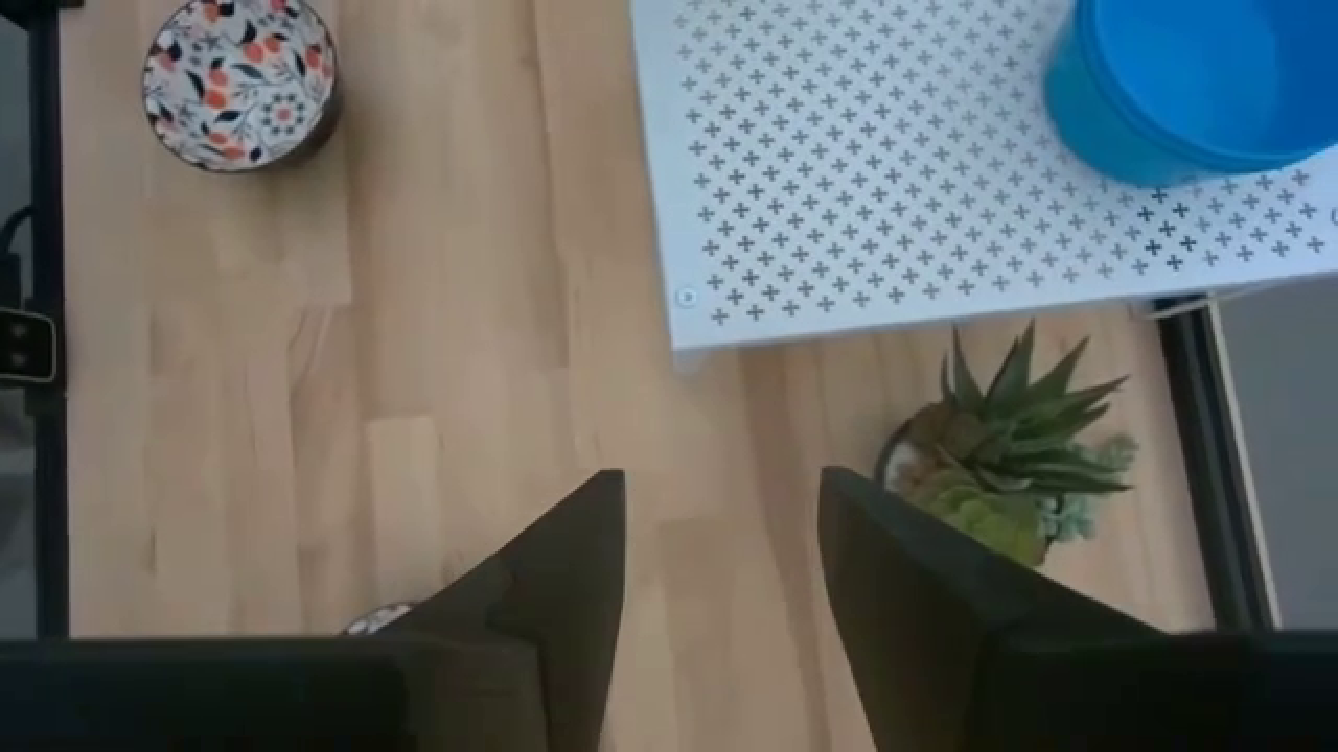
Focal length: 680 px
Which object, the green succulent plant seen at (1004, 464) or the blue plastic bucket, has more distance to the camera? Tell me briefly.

It's the green succulent plant.

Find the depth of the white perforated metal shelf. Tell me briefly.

Maybe 31.5 centimetres.

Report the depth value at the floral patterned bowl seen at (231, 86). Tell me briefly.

Its depth is about 44.8 centimetres.

